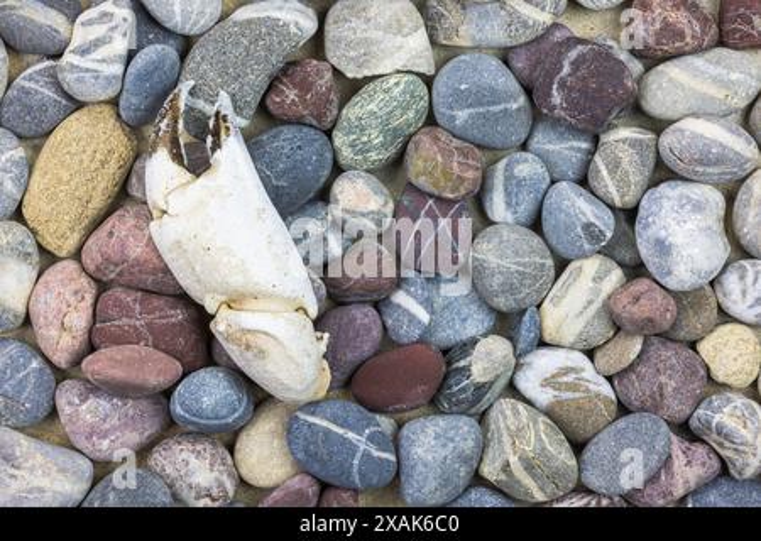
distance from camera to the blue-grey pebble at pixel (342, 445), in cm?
46.4
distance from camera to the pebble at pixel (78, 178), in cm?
46.8
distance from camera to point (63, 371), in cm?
47.5
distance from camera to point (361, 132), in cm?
47.4
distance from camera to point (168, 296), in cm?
47.1
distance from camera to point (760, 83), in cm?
48.4
